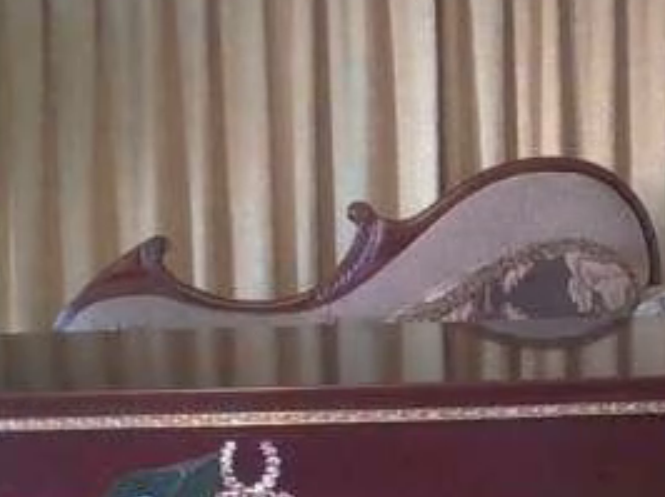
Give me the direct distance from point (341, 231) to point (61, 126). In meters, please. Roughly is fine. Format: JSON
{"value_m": 0.97}
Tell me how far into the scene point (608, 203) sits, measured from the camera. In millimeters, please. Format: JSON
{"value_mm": 2596}
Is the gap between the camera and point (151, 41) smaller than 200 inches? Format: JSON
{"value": true}
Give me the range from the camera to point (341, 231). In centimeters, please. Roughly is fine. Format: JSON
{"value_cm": 320}
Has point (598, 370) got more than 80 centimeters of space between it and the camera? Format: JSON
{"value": true}
